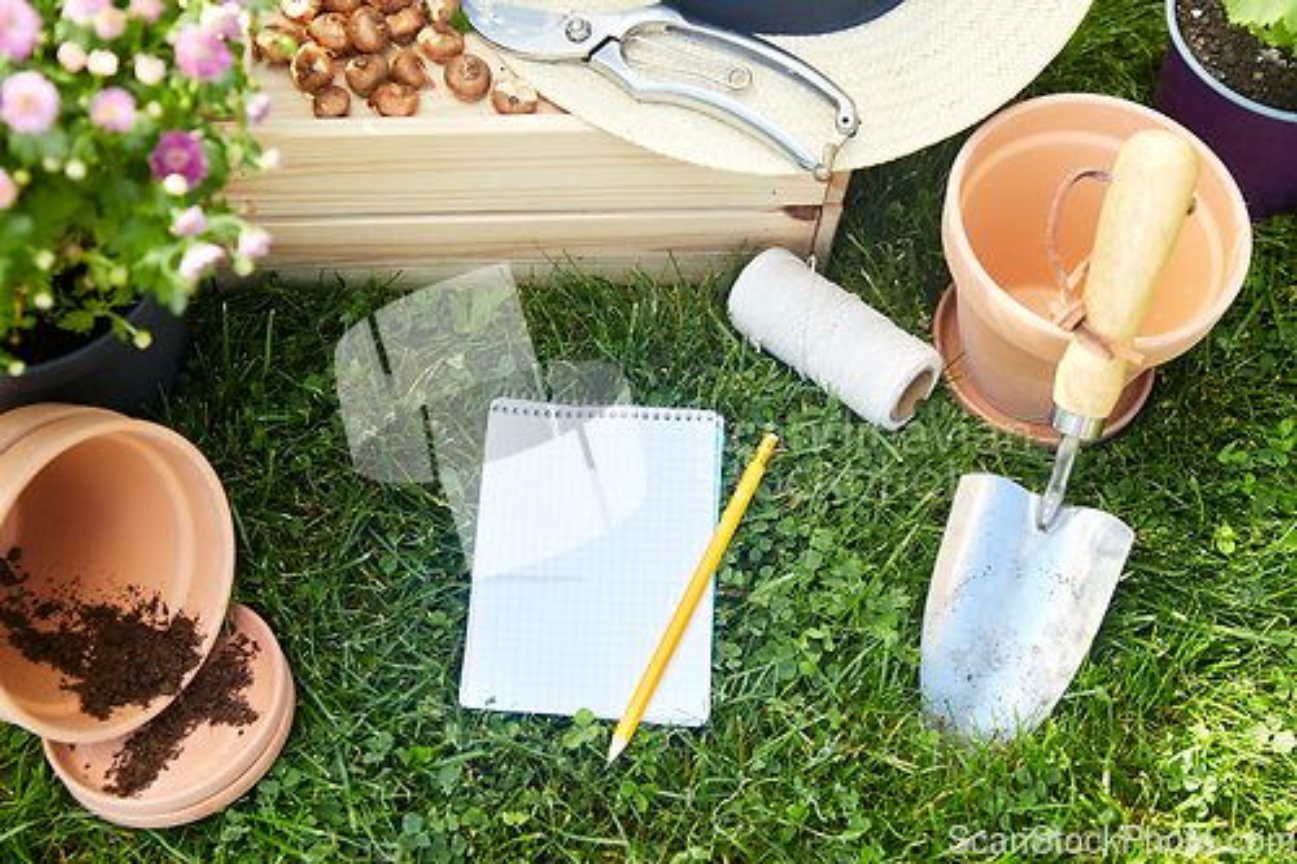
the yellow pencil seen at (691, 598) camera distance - 78.0 cm.
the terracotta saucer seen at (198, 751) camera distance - 74.7 cm.
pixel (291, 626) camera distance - 78.8 cm.
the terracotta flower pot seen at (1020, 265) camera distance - 85.2 cm.
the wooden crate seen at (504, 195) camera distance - 80.2 cm.
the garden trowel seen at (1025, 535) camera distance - 79.3 cm.
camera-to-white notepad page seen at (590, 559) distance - 80.8 cm.
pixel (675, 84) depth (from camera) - 75.6 cm.
